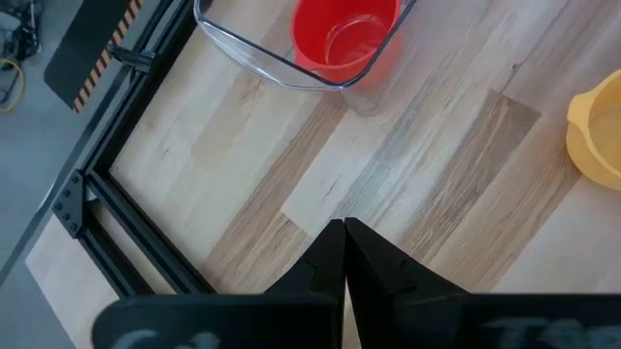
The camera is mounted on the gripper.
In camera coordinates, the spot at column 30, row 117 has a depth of 208.0 cm.
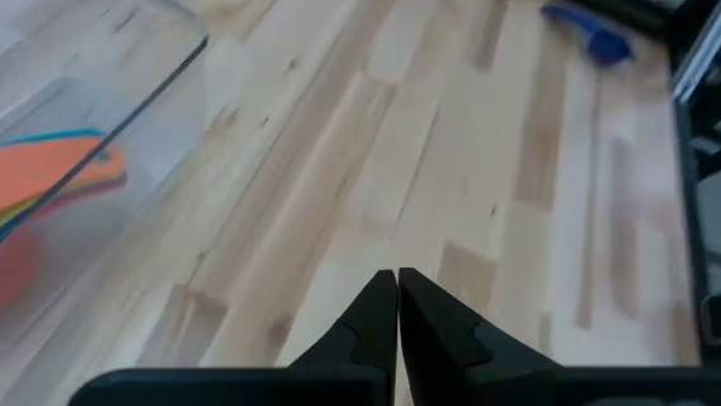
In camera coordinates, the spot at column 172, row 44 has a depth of 37.9 cm.
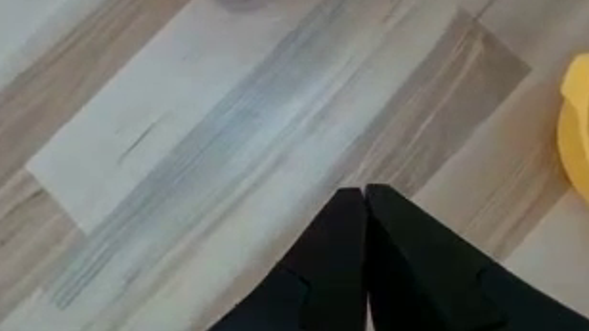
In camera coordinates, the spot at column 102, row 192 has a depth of 27.4 cm.
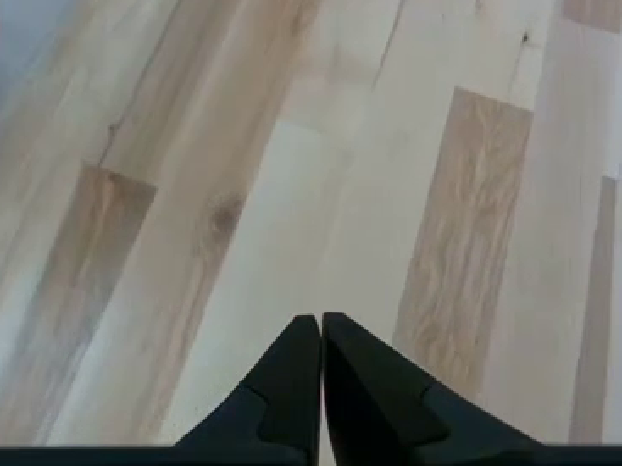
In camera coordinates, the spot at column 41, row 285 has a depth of 24.6 cm.
